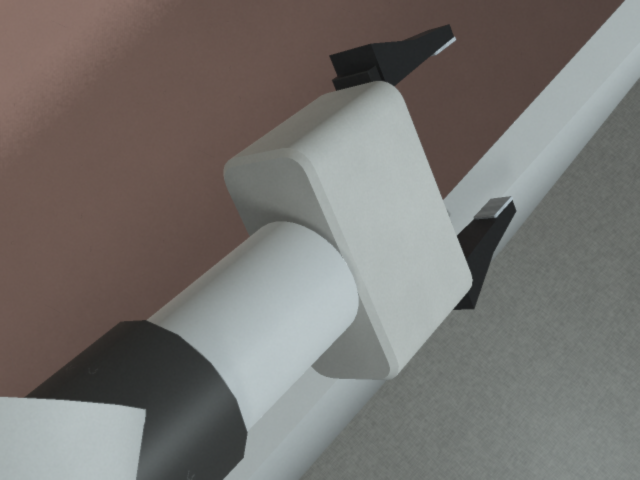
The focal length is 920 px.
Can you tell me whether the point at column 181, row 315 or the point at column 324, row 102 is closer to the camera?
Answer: point at column 181, row 315
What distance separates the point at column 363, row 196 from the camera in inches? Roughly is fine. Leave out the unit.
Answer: 13
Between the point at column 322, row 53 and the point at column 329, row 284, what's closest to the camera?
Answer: point at column 329, row 284
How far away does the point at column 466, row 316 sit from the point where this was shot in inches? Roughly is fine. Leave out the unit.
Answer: 63
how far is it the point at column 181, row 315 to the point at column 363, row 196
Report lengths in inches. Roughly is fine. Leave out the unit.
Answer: 3
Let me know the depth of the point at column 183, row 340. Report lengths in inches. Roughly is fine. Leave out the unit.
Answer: 10
